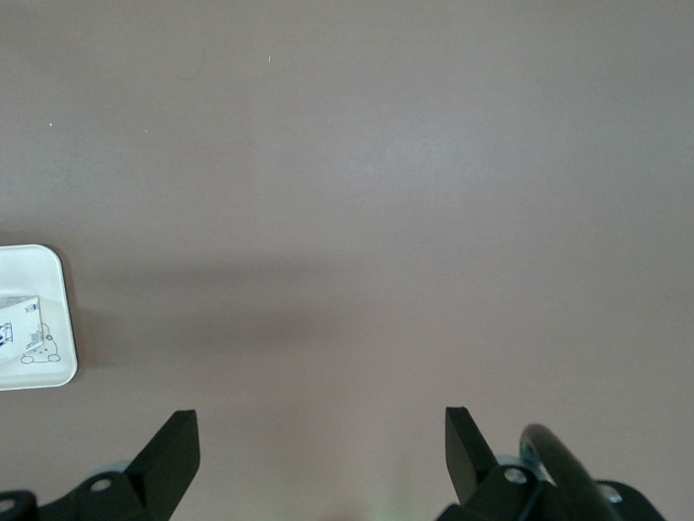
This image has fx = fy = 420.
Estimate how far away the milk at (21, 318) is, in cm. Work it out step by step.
True span: about 8.4 cm
Edge pixels: (21, 296), (21, 355)
Span in pixels = 355 - 296 = 59 px
Distance = focal length * true span / span in pixels = 420 * 8.4 / 59 = 59.8 cm
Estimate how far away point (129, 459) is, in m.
0.67
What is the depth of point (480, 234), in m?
0.62
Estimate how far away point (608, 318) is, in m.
0.65
